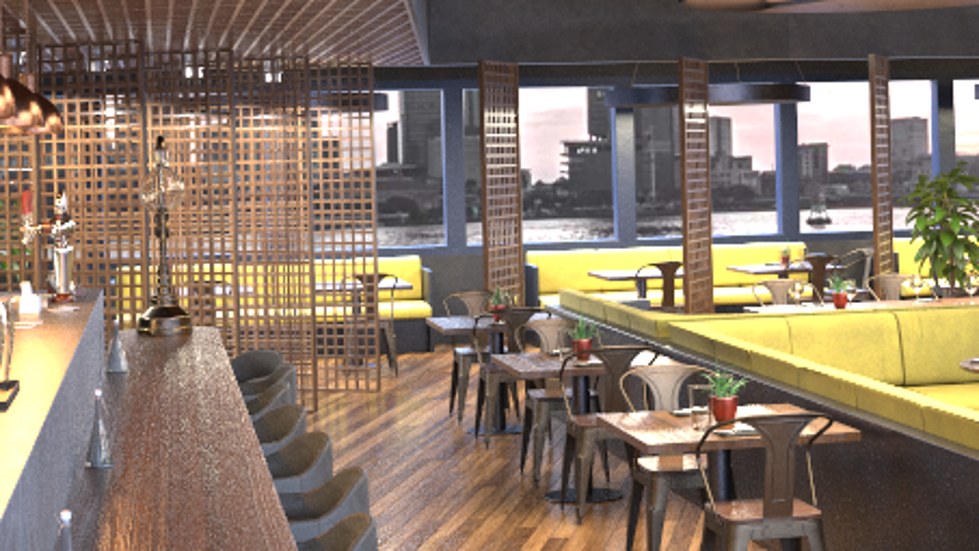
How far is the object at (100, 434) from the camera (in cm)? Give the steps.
Opposite edges: (100, 388), (100, 470)
True size ≈ 22.2 cm
Apparent size = 470 - 388 = 82 px
Focal length ≈ 1920 px
Distance from the camera = focal length × true size / apparent size = 1920 × 22.2 / 82 = 519.8 cm
